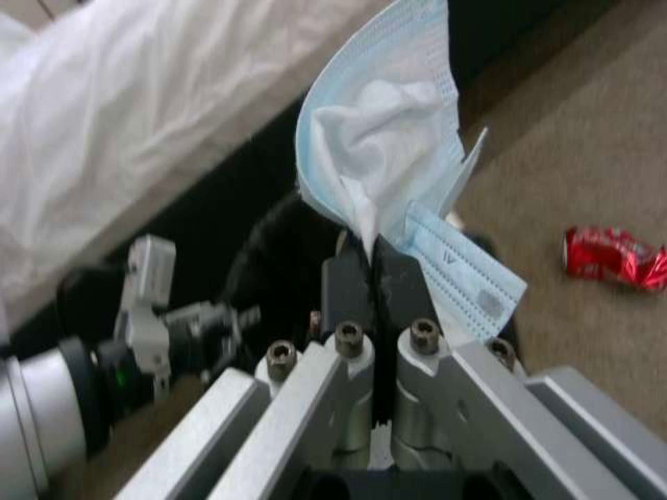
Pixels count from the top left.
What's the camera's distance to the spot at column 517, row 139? 77 cm
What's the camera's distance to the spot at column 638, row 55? 76 cm
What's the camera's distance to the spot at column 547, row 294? 55 cm
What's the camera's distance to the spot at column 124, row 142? 49 cm
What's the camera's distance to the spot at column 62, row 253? 51 cm
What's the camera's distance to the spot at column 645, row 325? 47 cm
